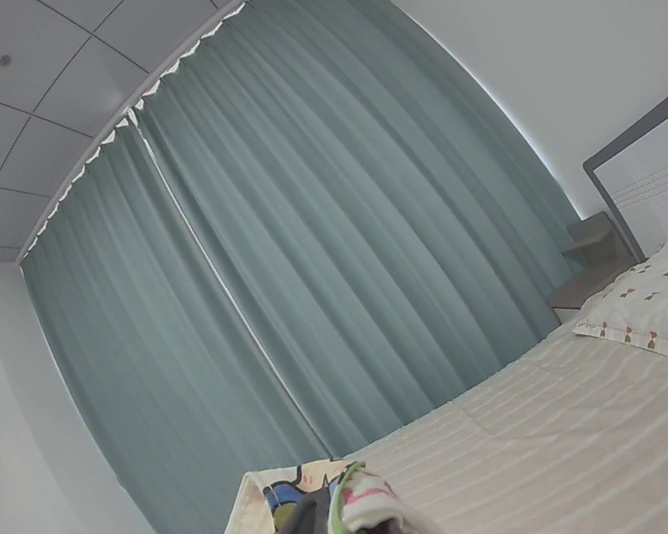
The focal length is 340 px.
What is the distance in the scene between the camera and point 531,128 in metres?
1.318

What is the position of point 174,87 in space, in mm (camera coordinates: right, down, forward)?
(-1000, -1172, 1931)

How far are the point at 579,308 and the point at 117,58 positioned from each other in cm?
274.6

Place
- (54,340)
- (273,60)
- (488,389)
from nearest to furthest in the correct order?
(488,389) → (273,60) → (54,340)

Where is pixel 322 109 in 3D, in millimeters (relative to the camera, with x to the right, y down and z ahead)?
(-58, -804, 1663)

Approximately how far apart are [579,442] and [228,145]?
193.7 centimetres

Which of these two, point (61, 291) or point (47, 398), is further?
point (61, 291)

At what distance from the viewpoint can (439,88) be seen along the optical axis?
1.540m

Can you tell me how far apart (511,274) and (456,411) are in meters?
0.720

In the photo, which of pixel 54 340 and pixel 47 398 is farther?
pixel 54 340

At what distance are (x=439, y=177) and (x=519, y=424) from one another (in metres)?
1.142

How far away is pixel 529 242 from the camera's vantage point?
4.692 ft

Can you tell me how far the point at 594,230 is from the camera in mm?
1196

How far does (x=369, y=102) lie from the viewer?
1.612 meters

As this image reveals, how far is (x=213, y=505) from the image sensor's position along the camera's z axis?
1695 mm

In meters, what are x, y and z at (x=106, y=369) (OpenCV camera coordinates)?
(-1.559, 0.653, 1.937)

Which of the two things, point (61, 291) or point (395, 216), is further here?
point (61, 291)

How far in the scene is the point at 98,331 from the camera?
1.970 m

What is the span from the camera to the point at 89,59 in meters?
1.540

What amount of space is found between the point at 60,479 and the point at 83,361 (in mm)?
850

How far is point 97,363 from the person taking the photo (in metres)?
1.963

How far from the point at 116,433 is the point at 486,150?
2.828 meters

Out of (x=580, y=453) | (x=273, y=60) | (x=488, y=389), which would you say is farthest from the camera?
(x=273, y=60)
